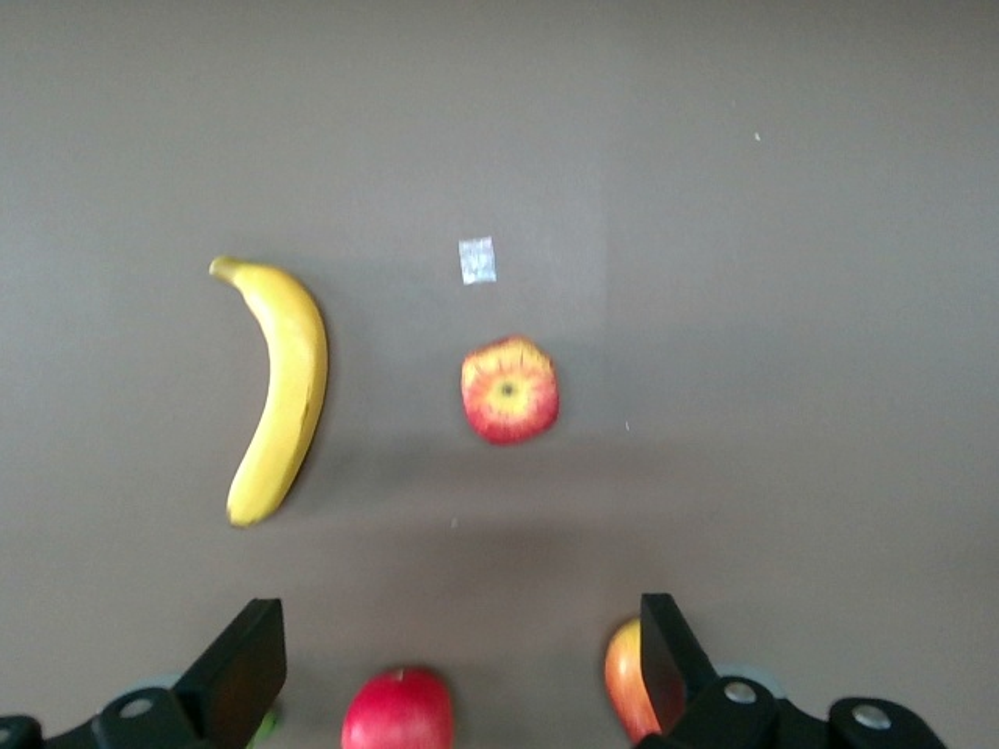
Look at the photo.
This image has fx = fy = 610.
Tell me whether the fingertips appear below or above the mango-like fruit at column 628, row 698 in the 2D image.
Above.

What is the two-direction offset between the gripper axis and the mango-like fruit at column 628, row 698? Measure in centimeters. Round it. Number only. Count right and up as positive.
[9, -17]

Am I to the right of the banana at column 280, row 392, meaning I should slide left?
Yes.

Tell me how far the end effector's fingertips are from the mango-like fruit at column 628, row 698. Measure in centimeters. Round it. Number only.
30

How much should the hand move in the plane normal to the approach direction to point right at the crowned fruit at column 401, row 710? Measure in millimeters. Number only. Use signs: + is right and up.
[-59, -181]

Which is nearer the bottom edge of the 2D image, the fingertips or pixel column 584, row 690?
Pixel column 584, row 690.

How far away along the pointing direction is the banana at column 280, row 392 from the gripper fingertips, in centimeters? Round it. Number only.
25

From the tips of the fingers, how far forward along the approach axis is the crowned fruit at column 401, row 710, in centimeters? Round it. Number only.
23

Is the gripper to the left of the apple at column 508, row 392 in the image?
Yes.

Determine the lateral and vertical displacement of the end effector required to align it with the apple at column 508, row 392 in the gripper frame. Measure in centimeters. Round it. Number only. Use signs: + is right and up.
[1, 3]

